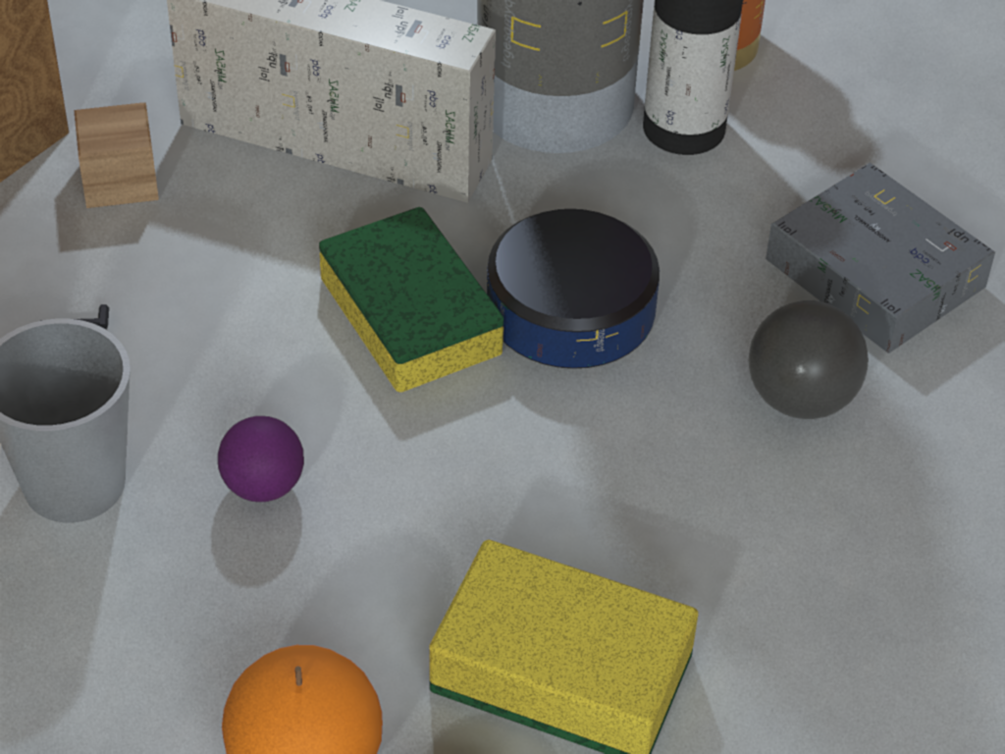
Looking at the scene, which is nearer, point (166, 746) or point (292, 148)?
point (166, 746)

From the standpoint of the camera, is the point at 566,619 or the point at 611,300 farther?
the point at 611,300

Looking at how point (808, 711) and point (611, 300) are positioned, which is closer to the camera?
point (808, 711)

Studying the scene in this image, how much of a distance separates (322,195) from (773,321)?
26.4 cm

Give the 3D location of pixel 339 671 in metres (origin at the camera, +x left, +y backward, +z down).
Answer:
(0.066, -0.871, 0.119)

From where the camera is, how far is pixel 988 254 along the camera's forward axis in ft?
3.557

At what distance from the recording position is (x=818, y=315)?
39.78 inches

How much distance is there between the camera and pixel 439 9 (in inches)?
49.13

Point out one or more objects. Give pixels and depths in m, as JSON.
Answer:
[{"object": "can", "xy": [573, 288], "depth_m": 1.049}, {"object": "cup", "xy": [62, 392], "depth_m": 0.994}]

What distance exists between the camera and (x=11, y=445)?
0.945m

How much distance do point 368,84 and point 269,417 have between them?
0.680 ft

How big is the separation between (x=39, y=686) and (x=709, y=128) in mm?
468

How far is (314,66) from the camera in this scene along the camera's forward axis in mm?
1107

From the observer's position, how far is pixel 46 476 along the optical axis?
957mm

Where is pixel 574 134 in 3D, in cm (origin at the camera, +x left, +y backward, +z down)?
(-3.9, -115.8, -13.0)

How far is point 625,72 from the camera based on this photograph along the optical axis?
1.148m

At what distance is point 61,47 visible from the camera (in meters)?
1.217

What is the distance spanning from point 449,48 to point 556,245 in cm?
11.4
